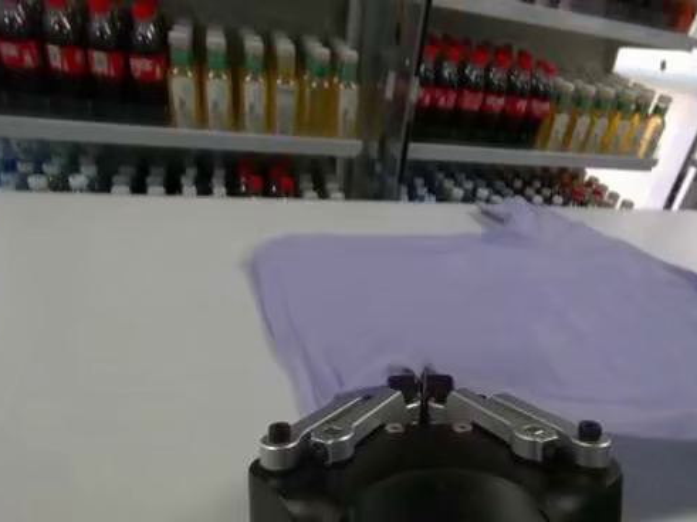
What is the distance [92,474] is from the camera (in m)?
0.286

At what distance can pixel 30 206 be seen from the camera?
54.6cm

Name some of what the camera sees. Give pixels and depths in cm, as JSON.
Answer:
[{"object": "bottle shelves", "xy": [263, 142], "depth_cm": 109.8}]

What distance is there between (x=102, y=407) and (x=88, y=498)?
0.067 metres

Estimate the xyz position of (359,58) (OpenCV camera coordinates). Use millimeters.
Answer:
(30, -484, 1130)

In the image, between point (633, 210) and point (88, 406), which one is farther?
point (633, 210)

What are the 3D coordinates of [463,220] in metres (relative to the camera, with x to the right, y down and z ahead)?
(0.166, -0.058, 0.660)

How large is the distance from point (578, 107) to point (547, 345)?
43.29 inches

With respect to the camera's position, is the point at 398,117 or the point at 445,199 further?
the point at 445,199

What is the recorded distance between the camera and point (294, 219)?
60.0cm

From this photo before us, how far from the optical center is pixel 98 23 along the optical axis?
0.948 m

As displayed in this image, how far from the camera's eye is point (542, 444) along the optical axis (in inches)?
6.25

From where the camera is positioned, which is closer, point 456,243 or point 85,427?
point 85,427

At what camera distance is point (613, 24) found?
3.806 feet

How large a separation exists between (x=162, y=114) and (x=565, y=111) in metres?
1.032

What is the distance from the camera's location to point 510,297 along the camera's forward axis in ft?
1.617

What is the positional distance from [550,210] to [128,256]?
587mm

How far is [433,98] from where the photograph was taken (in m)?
1.163
